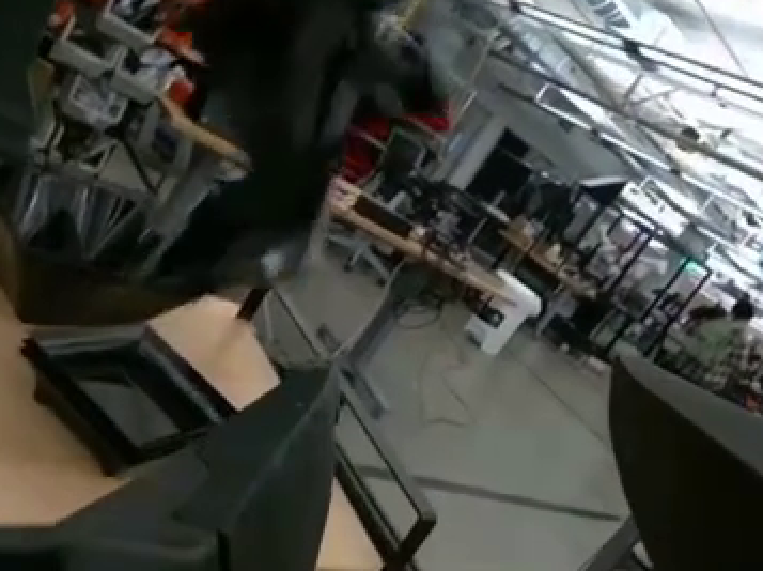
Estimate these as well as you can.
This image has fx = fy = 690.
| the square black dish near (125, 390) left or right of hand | left |
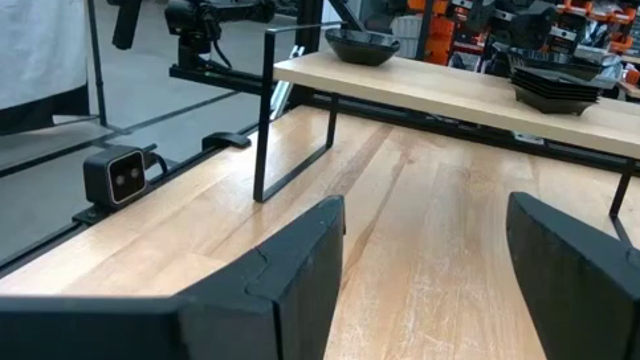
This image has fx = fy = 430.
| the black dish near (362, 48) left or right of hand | left |
